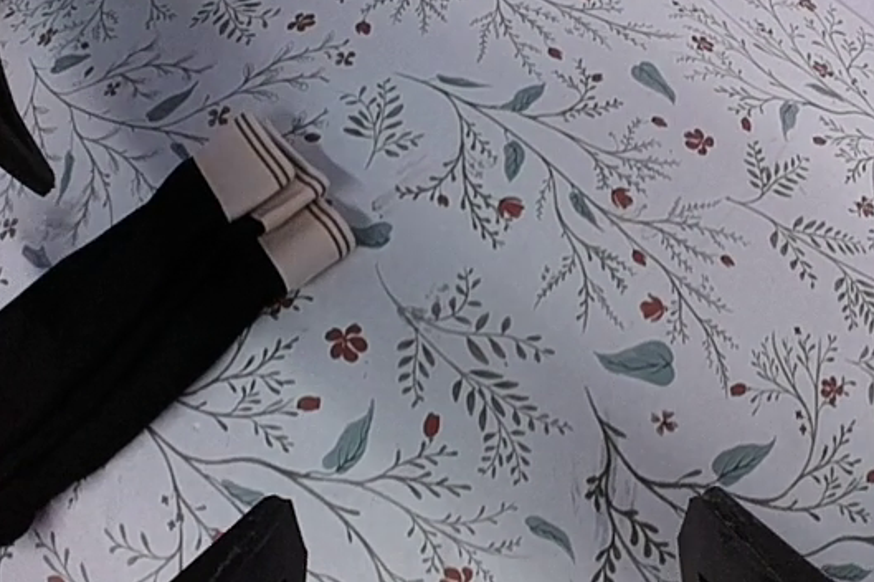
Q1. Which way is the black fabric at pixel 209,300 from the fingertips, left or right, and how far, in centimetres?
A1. left by 11 centimetres

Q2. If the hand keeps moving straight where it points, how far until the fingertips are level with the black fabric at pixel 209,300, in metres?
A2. 0.12 metres

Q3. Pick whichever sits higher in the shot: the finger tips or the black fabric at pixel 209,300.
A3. the black fabric at pixel 209,300

